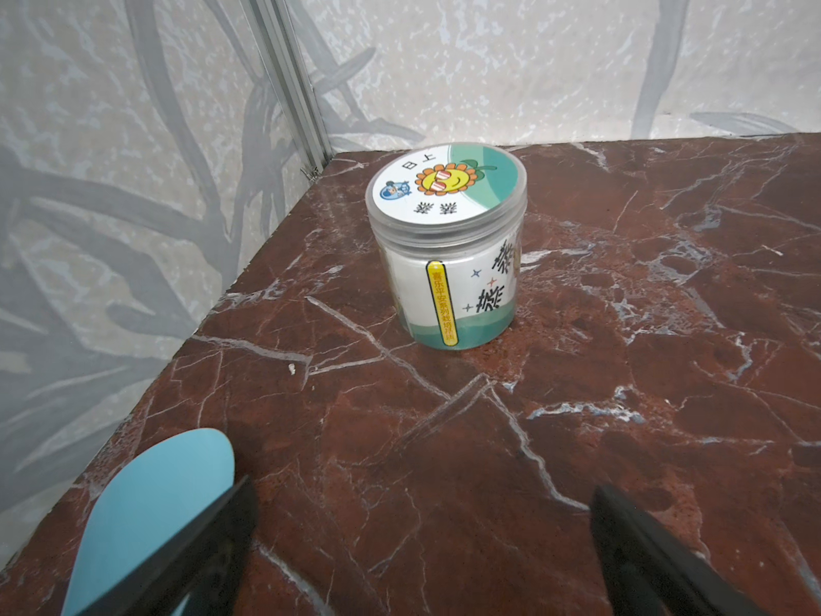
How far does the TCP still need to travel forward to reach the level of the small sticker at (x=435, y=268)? 9.9 cm
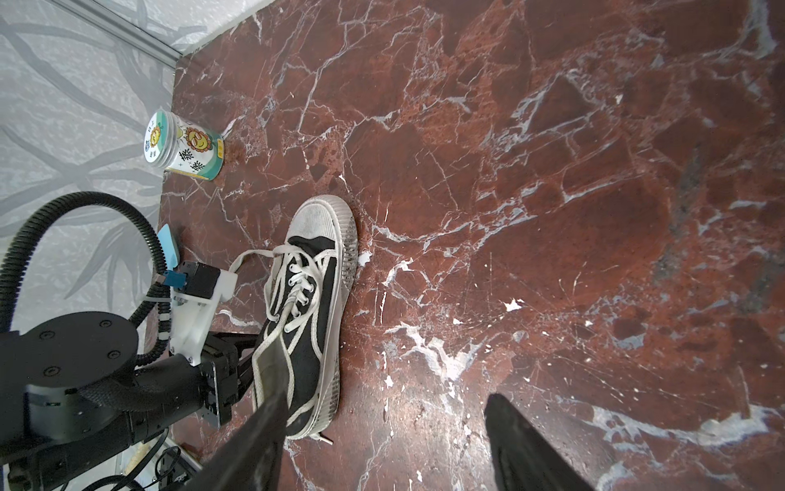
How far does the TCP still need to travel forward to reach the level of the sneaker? 19.2 cm
